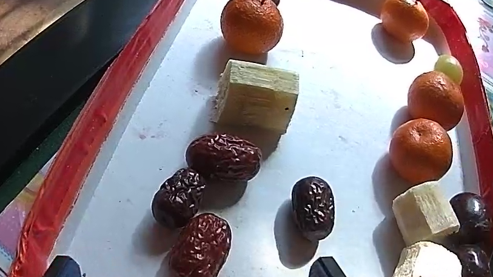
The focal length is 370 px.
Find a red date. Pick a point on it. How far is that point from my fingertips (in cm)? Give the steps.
Where the fingertips would meet: pixel (194, 259), depth ≈ 13.1 cm
Red date: pixel (200, 251), depth ≈ 13.4 cm
Ahead = object depth − fingertip depth = 13.4 − 13.1 = 0.3 cm
Right of the fingertips ≈ 0.2 cm
Down from the fingertips ≈ -0.2 cm
Straight-line distance = √(ahead² + right² + down²) = √(0.3² + 0.2² + (-0.2)²) = 0.4 cm
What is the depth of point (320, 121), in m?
0.192
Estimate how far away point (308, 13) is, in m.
0.241
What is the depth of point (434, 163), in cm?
15.6
